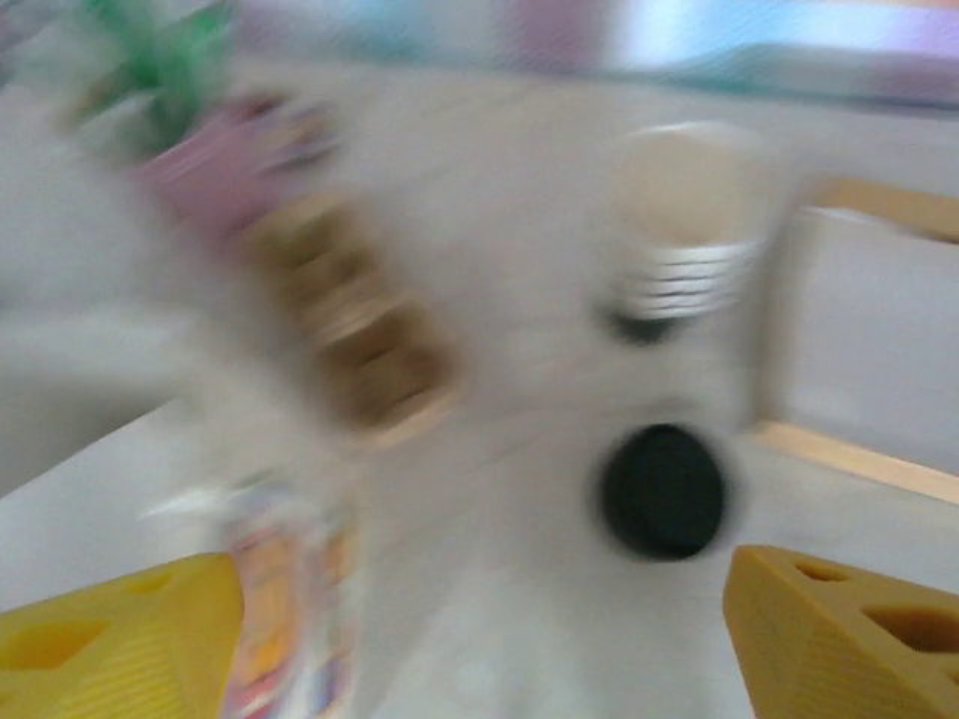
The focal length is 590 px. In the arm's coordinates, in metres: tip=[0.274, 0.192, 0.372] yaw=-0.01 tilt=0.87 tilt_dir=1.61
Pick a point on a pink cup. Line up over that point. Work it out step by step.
Pink cup: pixel (207, 179)
Spot straight below the gripper: (512, 611)
Offset right in the picture ≈ -0.213 m
Offset up in the picture ≈ 0.297 m
Picture right, in the arm's axes = (cos(yaw), sin(yaw)) = (cos(-0.01), sin(-0.01)) = (1.000, -0.010)
Picture up, in the arm's axes = (-sin(yaw), cos(yaw)) = (0.010, 1.000)
Move = offset right · picture right + offset up · picture up = -0.213 · (1.000, -0.010) + 0.297 · (0.010, 1.000) = (-0.210, 0.299) m
New position = tip + move = (0.274, 0.192) + (-0.210, 0.299) = (0.064, 0.491) m
Length of the move = √((-0.210)² + 0.299²) = 0.365 m
Lined up to begin with (within 0.02 m)? 0.365 ≥ 0.02, so no
